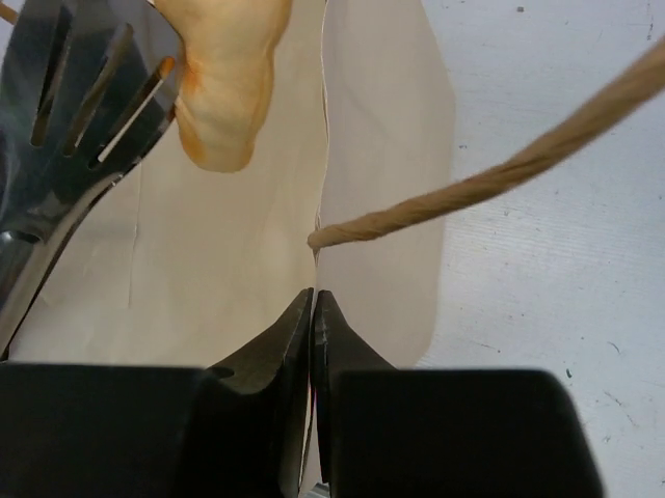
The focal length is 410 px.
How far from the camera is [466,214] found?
400 mm

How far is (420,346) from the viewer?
39.9 cm

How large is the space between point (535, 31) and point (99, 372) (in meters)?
0.47

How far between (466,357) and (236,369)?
359 mm

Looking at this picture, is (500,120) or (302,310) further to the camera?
(500,120)

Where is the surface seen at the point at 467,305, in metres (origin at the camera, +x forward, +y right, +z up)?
(0.397, 0.131, -0.049)

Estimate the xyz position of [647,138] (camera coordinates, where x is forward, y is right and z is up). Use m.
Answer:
(0.356, 0.279, 0.104)

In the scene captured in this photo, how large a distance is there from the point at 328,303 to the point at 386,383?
95mm

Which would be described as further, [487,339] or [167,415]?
[487,339]

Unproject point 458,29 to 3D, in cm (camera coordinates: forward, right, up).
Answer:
(40.5, 12.6, 22.7)

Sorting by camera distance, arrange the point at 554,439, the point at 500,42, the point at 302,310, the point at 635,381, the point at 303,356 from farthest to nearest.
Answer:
the point at 500,42, the point at 635,381, the point at 302,310, the point at 303,356, the point at 554,439

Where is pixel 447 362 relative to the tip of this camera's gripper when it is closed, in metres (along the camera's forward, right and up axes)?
(0.251, 0.119, -0.090)

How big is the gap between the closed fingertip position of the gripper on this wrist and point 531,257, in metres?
0.30

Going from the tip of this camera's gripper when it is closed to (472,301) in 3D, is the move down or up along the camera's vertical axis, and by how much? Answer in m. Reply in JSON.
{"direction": "down", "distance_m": 0.029}

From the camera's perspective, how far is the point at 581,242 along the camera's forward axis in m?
0.37

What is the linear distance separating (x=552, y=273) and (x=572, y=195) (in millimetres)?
74

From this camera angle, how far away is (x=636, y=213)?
14.09 inches

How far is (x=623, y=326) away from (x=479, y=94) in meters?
0.25

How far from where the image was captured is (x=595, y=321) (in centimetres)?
36.5

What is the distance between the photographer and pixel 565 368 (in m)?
0.37

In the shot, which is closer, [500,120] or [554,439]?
[554,439]

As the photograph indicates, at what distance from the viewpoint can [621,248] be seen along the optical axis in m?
0.36

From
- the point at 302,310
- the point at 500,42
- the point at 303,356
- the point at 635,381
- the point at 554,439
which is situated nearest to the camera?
the point at 554,439

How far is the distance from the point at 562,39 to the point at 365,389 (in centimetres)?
45.8

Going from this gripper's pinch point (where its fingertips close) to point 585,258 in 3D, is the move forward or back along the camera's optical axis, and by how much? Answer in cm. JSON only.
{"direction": "forward", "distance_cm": 21.9}

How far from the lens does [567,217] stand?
373 millimetres

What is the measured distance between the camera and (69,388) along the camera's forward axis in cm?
3.3
